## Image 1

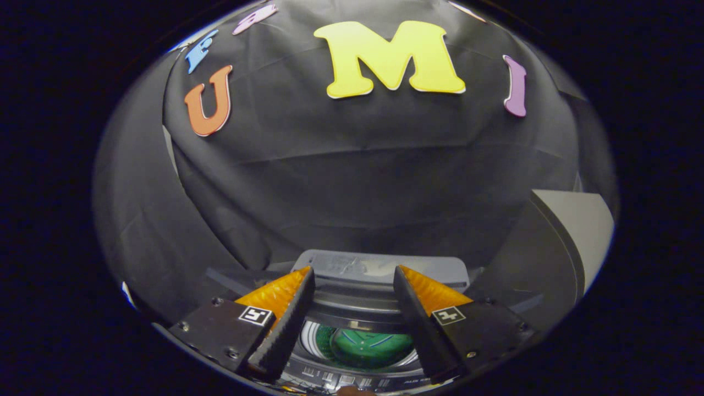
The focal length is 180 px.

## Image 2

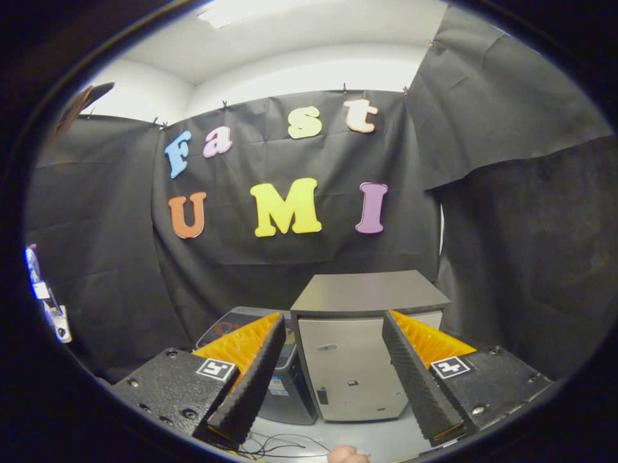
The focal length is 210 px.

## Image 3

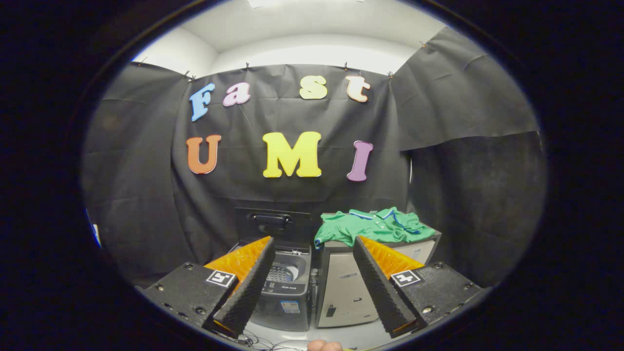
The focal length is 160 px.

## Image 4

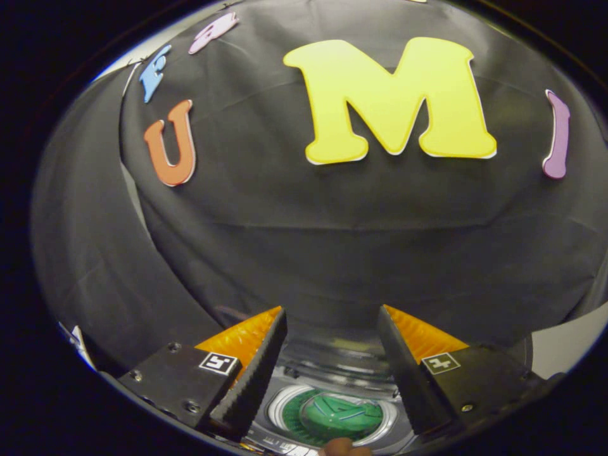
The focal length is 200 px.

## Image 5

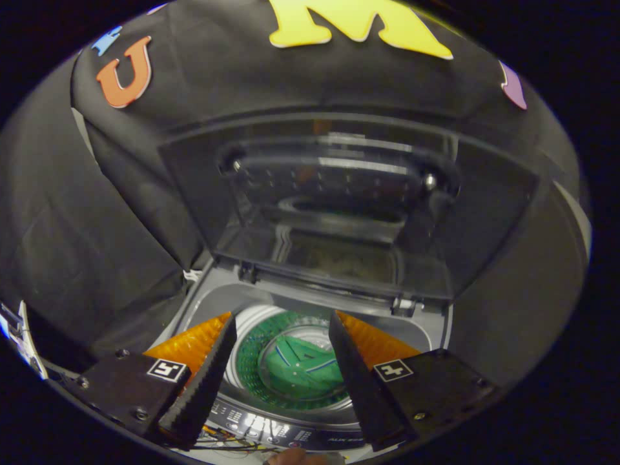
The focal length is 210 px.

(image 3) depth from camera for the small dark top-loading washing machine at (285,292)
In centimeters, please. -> 38.7
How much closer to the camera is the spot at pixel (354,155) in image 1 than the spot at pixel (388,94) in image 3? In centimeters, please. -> 50.0
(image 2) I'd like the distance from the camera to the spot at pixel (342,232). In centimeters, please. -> 105.9
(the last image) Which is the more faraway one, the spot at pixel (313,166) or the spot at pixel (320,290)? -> spot at pixel (320,290)
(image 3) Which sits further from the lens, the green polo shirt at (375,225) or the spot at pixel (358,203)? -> spot at pixel (358,203)
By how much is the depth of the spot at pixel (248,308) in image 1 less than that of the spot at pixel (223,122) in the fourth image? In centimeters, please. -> 36.9
